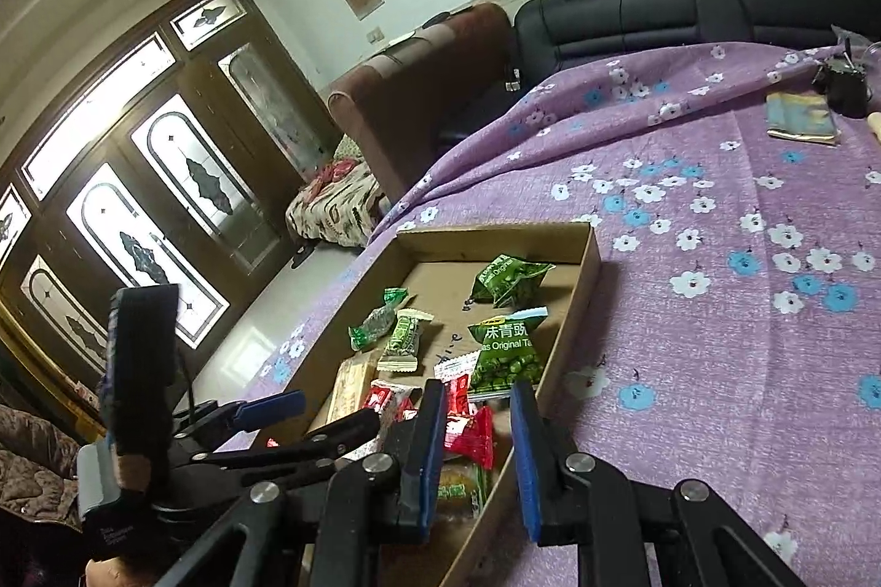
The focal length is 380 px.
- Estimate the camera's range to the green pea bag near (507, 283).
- Estimated at 25.9 centimetres.
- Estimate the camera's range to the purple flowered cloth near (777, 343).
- Estimated at 16.2 centimetres.
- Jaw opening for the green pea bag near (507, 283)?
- 4.3 centimetres or so.
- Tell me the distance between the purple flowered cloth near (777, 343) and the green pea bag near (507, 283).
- Looks like 18.0 centimetres.
